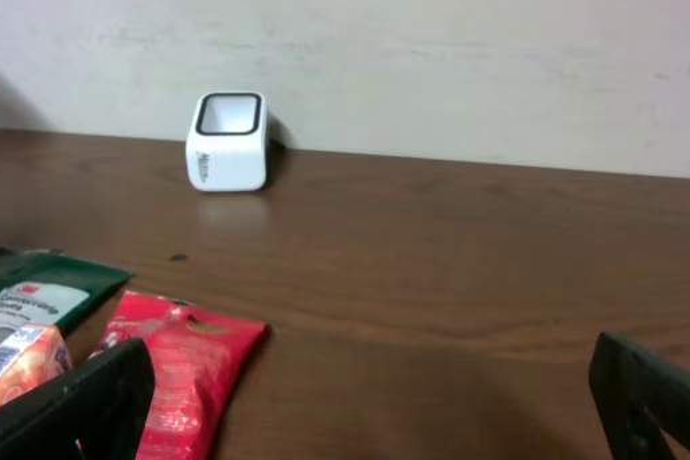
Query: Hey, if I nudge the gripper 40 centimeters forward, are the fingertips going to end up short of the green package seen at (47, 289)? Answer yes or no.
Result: no
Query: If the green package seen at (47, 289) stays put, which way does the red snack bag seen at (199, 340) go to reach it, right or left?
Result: left
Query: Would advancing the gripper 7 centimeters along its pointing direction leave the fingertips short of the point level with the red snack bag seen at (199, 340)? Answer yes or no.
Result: yes
